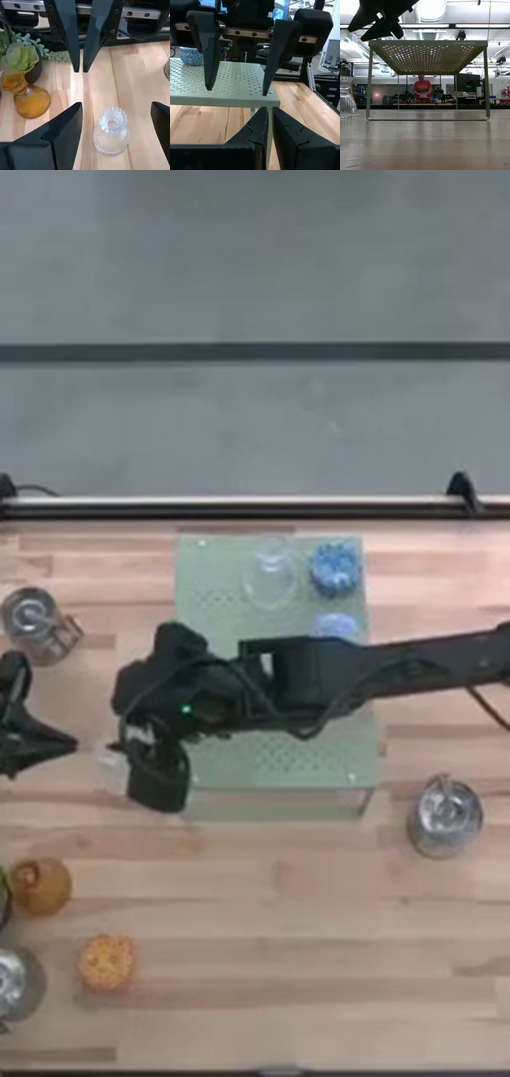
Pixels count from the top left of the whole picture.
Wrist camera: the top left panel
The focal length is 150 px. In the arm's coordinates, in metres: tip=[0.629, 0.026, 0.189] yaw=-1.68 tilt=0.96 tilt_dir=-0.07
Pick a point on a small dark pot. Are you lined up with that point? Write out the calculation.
Small dark pot: pixel (33, 70)
Spot straight below the gripper: (119, 157)
Error right in the image ~ -0.162 m
Error up in the image ~ 0.147 m
Image right, in the arm's axes = (cos(yaw), sin(yaw)) = (cos(-1.68), sin(-1.68)) = (-0.109, -0.994)
Image up, in the arm's axes = (-sin(yaw), cos(yaw)) = (0.994, -0.109)
Move = error right * image right + error up * image up = -0.162 * (-0.109, -0.994) + 0.147 * (0.994, -0.109) = (0.164, 0.145) m
New position = tip + move = (0.629, 0.026) + (0.164, 0.145) = (0.793, 0.171) m
Distance to move = sqrt(0.164**2 + 0.145**2) = 0.219 m
Lined up (within 0.02 m)? 0.219 >= 0.02, so no
